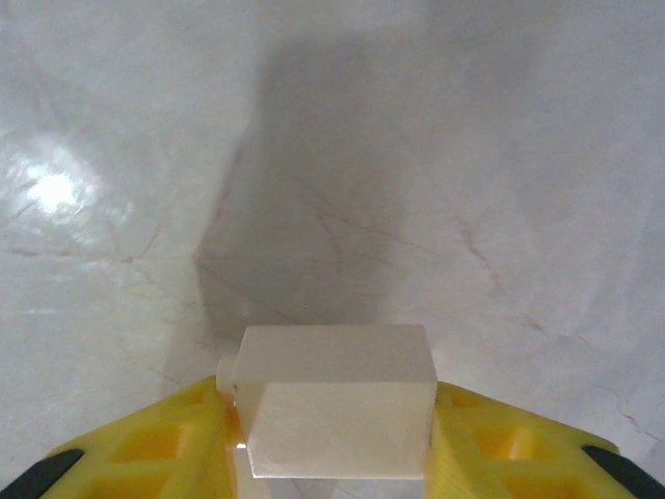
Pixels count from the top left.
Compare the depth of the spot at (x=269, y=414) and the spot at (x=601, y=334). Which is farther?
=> the spot at (x=601, y=334)
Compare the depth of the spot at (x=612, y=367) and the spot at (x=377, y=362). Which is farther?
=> the spot at (x=612, y=367)
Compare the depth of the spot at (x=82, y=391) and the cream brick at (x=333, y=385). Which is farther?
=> the spot at (x=82, y=391)
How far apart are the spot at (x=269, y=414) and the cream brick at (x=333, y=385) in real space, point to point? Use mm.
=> 15 mm
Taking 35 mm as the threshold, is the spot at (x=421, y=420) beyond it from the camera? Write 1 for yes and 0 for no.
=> 1
